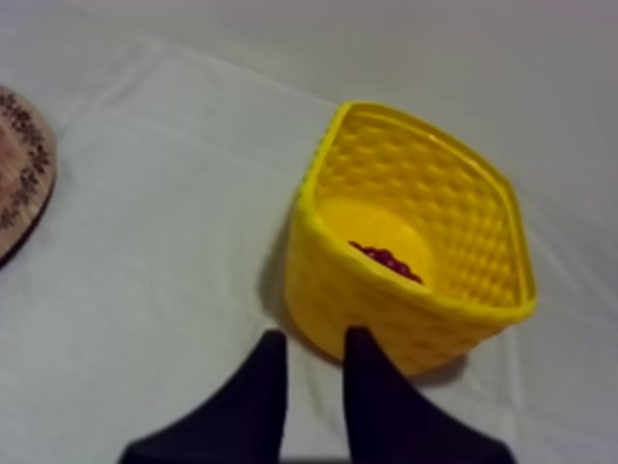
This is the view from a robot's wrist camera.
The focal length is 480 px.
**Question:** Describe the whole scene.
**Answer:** A yellow basket with a textured surface sits on a pale, cloth-like surface, with something dark red and bumpy partly visible inside it. The edge of a round, brown patterned object shows at the left. Two dark gripper fingers reach in from the bottom of the view.

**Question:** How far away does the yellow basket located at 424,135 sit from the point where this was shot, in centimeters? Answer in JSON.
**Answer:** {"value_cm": 43}

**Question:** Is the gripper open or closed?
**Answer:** Open

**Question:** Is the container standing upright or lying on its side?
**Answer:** Standing upright

